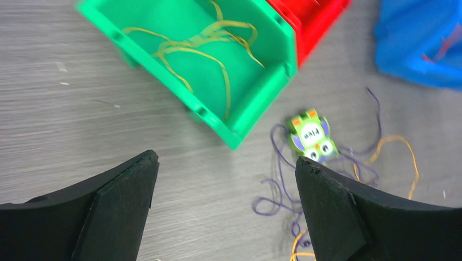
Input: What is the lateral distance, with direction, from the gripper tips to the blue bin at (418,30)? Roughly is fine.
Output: Right 221 mm.
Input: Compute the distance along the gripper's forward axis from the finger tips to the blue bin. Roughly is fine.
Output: About 181 mm.
